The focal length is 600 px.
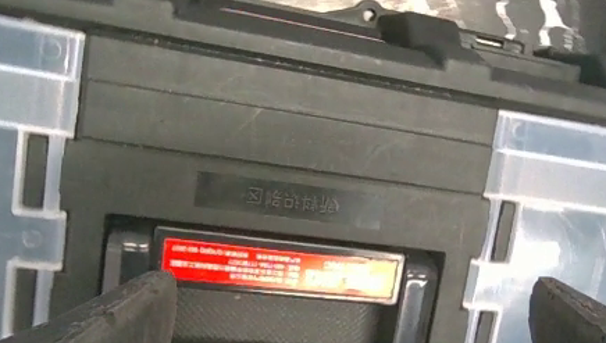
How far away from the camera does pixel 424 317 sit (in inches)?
9.33

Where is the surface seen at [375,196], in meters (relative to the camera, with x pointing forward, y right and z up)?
(0.224, 0.028, -0.009)

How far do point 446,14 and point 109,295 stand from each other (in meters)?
0.361

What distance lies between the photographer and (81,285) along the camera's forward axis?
210mm

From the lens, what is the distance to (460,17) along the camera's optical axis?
0.431 m

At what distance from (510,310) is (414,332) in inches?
1.64

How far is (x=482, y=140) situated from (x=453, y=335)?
80 mm

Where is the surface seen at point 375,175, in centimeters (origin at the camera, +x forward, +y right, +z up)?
(22.3, 2.8, -0.2)

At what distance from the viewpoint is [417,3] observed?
426mm

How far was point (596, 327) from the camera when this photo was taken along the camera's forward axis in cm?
10.4

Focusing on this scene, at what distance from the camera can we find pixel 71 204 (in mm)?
209

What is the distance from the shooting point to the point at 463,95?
0.227m

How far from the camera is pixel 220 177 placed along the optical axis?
0.215 metres

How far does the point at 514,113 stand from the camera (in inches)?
9.00

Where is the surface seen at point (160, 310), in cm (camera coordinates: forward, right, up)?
(14.5, -3.4, -3.3)
